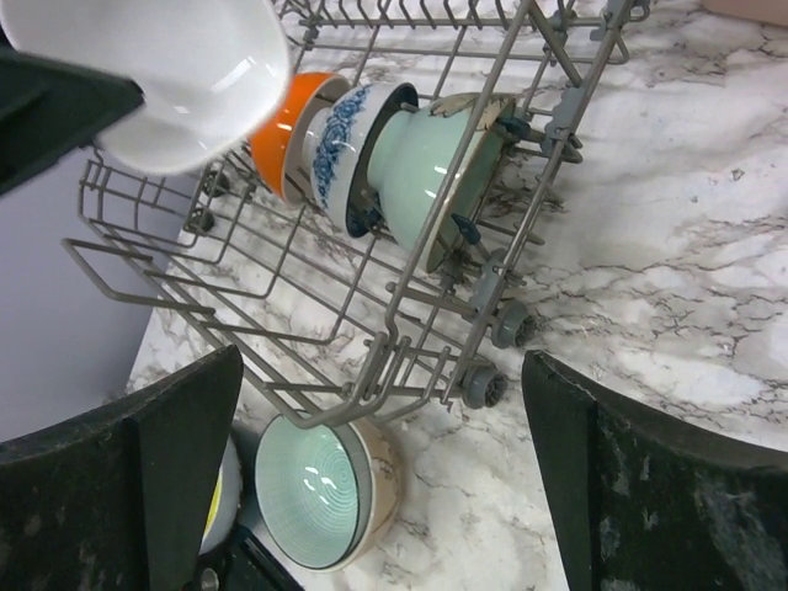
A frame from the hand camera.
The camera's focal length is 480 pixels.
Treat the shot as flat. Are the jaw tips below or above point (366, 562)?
above
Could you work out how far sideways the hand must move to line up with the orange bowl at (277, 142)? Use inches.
left by 3.3 inches
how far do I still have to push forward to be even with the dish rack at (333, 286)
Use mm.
approx. 241 millimeters
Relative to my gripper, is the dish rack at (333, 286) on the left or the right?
left
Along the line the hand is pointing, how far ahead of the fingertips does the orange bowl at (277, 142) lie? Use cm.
approx. 25.0 centimeters
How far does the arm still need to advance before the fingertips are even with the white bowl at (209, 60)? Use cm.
approx. 15.1 centimeters
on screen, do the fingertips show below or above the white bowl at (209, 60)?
below
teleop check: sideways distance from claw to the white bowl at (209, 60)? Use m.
left by 0.082 meters
